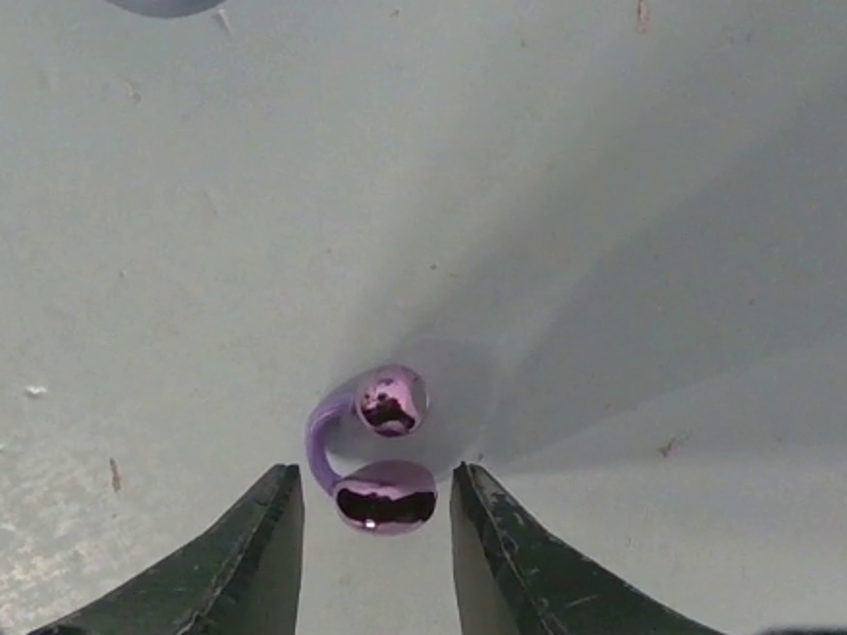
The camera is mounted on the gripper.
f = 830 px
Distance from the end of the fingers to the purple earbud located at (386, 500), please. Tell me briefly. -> 5 mm away.
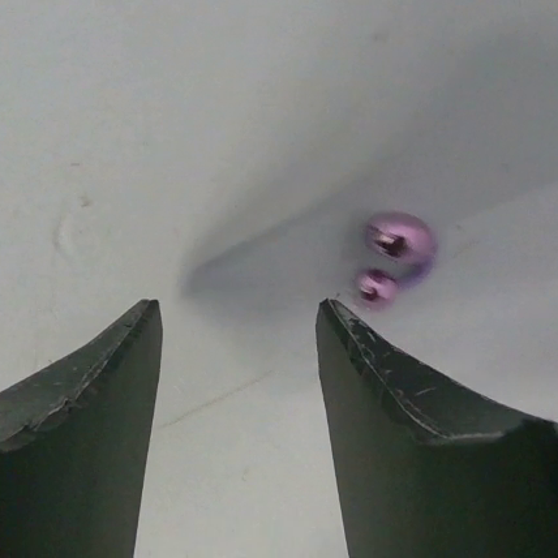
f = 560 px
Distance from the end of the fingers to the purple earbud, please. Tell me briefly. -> 53 mm away.
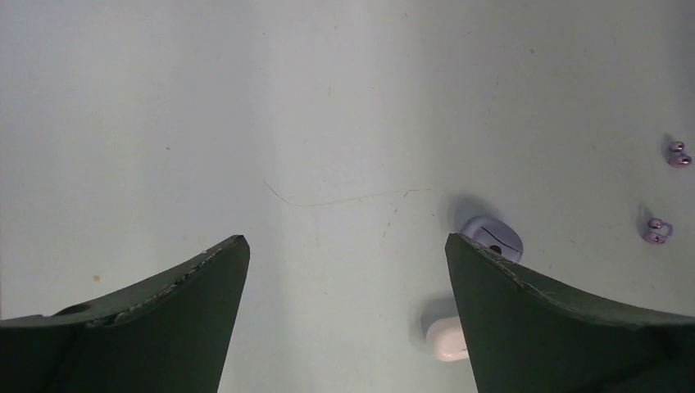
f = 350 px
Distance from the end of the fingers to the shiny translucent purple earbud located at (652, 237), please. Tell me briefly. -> 406 mm away.
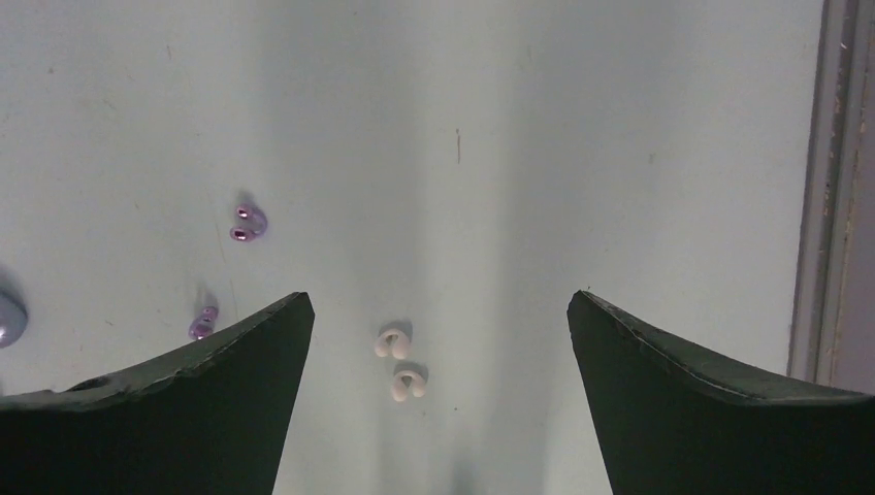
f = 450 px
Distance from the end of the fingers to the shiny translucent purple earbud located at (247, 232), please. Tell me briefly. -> 257 mm away.
